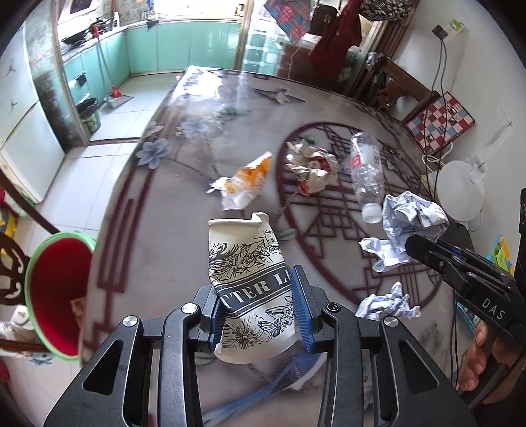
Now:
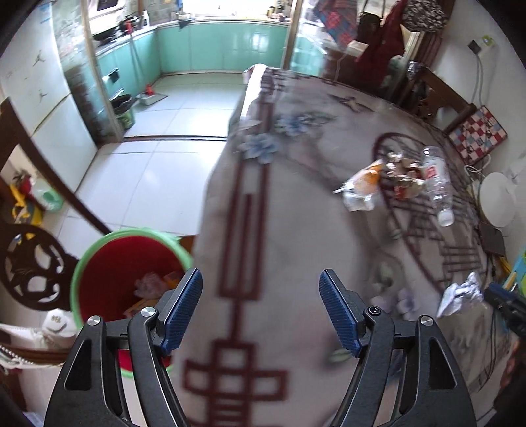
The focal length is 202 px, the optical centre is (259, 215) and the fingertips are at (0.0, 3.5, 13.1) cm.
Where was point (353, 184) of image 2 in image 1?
[225, 181]
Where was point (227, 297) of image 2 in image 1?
[102, 288]
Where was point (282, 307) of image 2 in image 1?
[139, 301]
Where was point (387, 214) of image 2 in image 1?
[280, 212]
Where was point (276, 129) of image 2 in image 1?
[176, 132]
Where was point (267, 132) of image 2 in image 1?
[166, 137]
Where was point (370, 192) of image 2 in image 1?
[246, 189]
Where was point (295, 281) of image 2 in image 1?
[154, 279]
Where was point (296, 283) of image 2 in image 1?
[154, 280]
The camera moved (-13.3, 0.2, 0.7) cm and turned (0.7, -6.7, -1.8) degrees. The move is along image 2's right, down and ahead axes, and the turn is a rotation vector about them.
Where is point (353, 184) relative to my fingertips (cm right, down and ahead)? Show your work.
Match in image 1: (225, 181)
Lens distortion: too large to triangulate
Depth by eye ≈ 23.3 cm
Right of the camera ≈ 11.9 cm
Down from the camera ≈ -4.0 cm
Offset = (right, down, depth) − fingertips = (11.9, -4.0, 23.3) − (0.0, 3.5, 13.1) = (11.9, -7.5, 10.2) cm
Between the fingers? no
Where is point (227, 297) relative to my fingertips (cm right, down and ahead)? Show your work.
Match in image 1: (102, 288)
Lens distortion: too large to triangulate
Depth by eye ≈ 18.4 cm
Right of the camera ≈ -3.2 cm
Down from the camera ≈ 8.0 cm
Offset = (right, down, depth) − fingertips = (-3.2, 8.0, 18.4) − (0.0, 3.5, 13.1) = (-3.2, 4.5, 5.3) cm
Between the fingers? no
